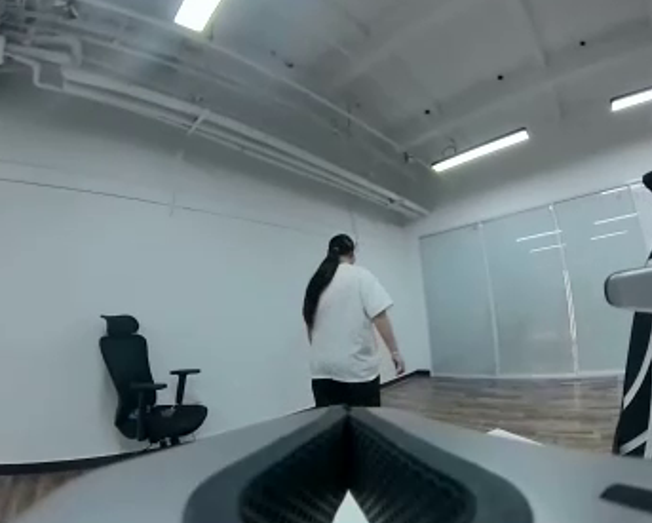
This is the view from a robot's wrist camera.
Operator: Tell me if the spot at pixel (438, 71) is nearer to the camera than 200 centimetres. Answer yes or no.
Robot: no
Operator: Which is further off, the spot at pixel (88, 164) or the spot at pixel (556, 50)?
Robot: The spot at pixel (556, 50), I'd say.
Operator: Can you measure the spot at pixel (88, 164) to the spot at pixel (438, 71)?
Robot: It comes to 363 centimetres.
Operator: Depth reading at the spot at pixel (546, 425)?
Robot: Close to 194 centimetres.
